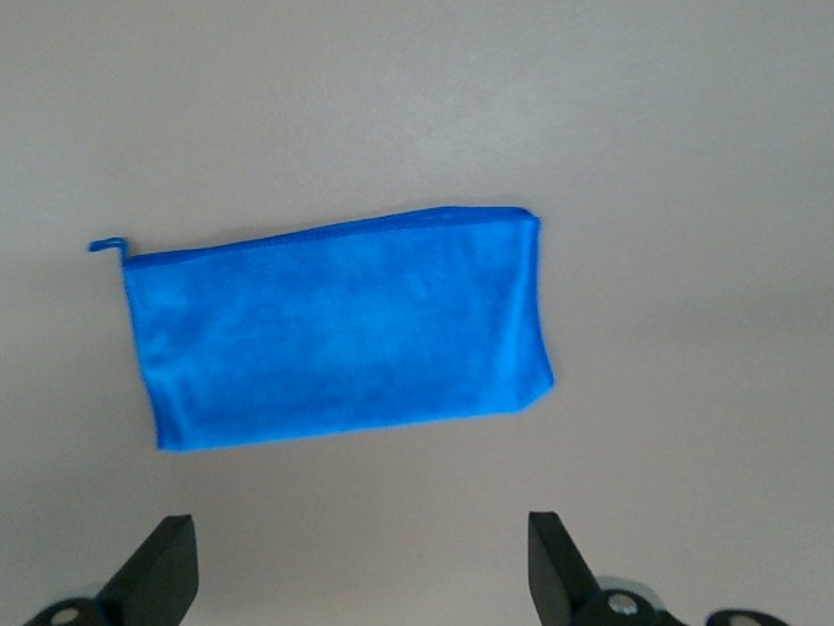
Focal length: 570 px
Operator: Before grasping the cloth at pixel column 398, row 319, should you move the gripper right? Write 1 for yes and 0 for no.
Robot: 1
Operator: Along the approach vector, what's the offset from the TCP to the cloth?
Robot: 23.3 centimetres
Operator: up or down in the cam view to aim at the cloth
Robot: Up
